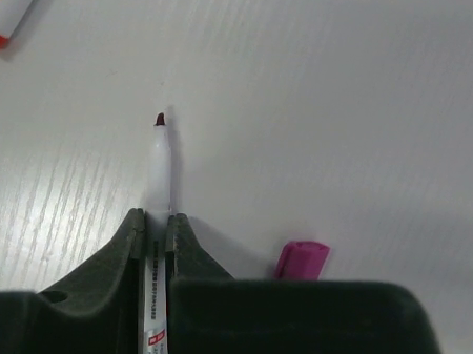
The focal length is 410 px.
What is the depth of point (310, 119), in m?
0.14
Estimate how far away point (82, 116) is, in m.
0.15
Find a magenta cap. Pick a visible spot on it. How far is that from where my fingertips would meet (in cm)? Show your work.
Where the fingertips would meet: at (169, 217), depth ~ 14.9 cm
Magenta cap: at (302, 257), depth ~ 14.4 cm
Forward = object depth - fingertip depth = 14.4 - 14.9 = -0.5 cm
Right of the fingertips ~ 4.6 cm
Down from the fingertips ~ 1.4 cm
Straight-line distance = sqrt(forward**2 + right**2 + down**2) = sqrt((-0.5)**2 + 4.6**2 + 1.4**2) = 4.8 cm
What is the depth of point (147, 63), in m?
0.14
